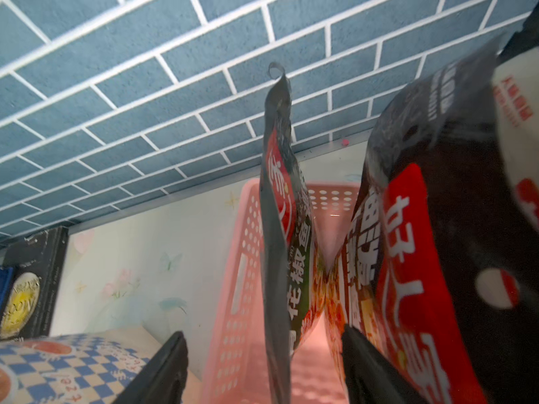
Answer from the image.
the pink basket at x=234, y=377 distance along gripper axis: 9.6 centimeters
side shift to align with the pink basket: Left 3.1 centimeters
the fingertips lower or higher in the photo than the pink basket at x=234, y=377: Higher
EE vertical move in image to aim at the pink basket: Down
